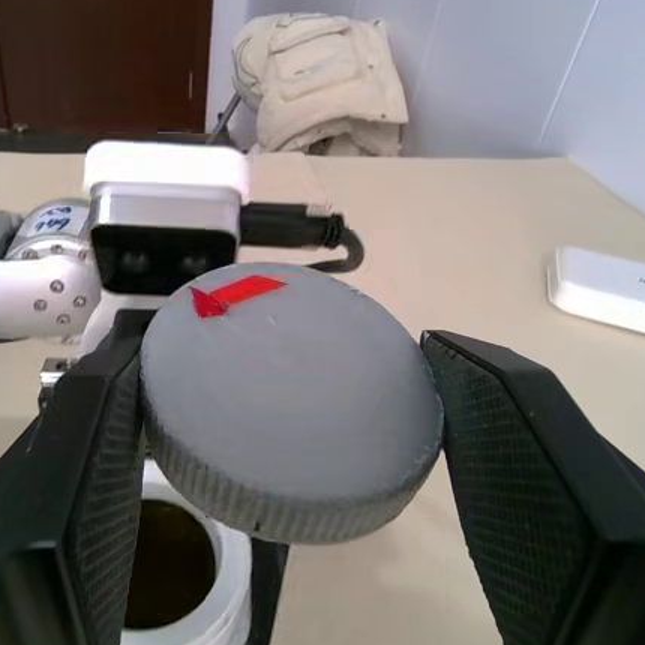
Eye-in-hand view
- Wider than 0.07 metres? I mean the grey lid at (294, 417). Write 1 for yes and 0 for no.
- 0
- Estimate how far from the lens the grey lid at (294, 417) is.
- about 0.089 metres
